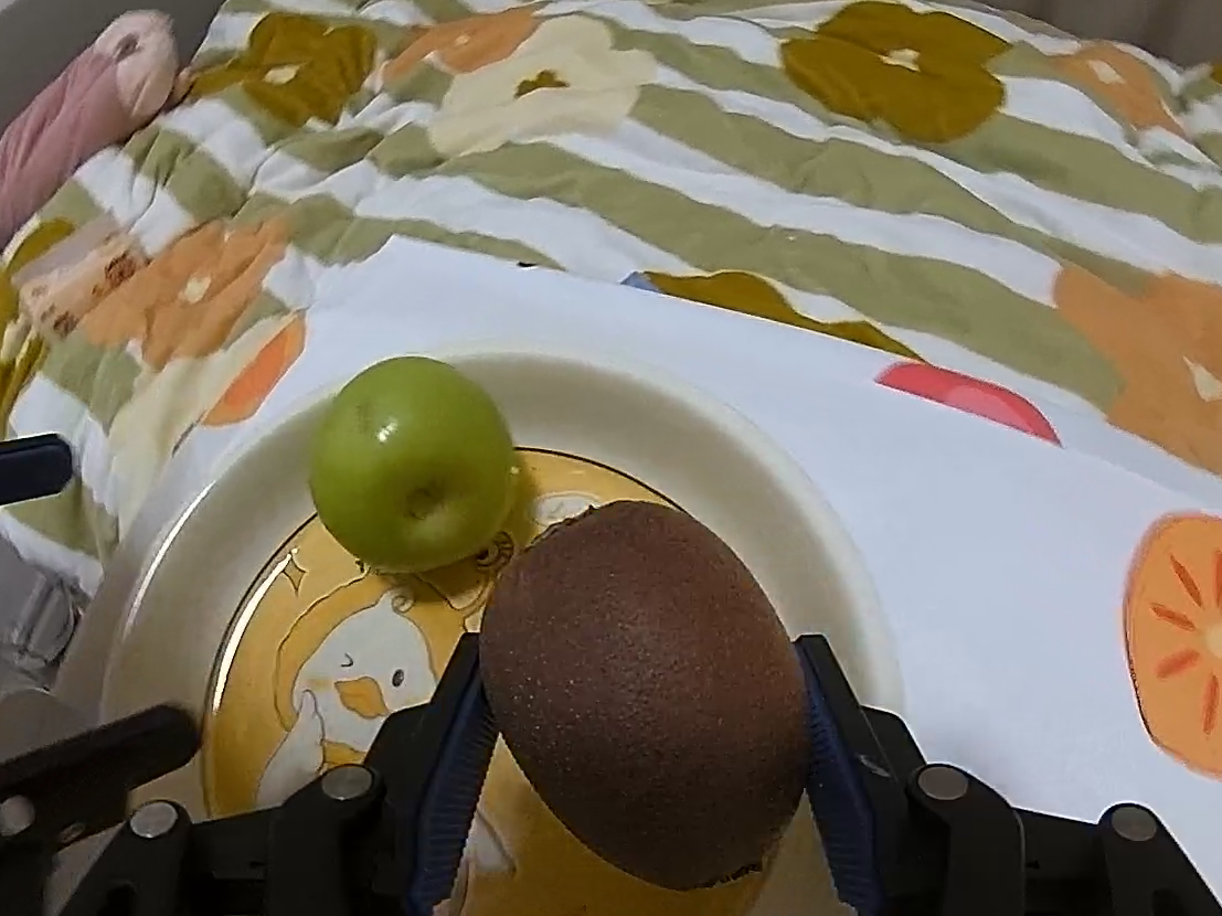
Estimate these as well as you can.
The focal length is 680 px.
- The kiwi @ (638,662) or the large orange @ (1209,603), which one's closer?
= kiwi
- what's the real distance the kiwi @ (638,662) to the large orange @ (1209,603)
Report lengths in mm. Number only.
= 180
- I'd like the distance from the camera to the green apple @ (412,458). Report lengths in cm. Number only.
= 14.4
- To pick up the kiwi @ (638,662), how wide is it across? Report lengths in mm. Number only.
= 45
